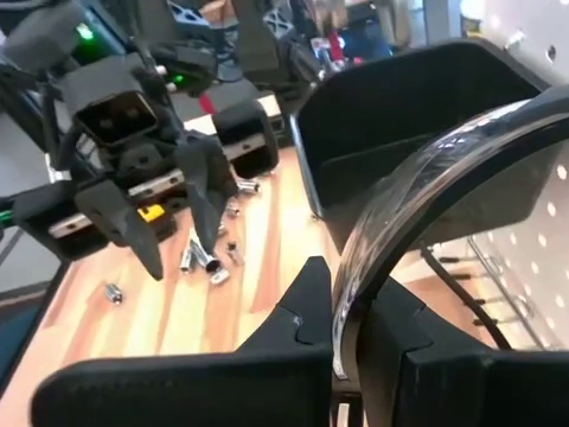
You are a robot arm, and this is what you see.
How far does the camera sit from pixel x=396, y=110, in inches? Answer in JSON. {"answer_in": 8.5}
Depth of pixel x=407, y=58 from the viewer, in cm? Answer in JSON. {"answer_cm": 20.5}
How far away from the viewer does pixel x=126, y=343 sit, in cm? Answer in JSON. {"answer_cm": 43.5}
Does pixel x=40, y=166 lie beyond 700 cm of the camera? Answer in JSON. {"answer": false}
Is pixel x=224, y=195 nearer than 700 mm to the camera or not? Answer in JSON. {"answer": true}
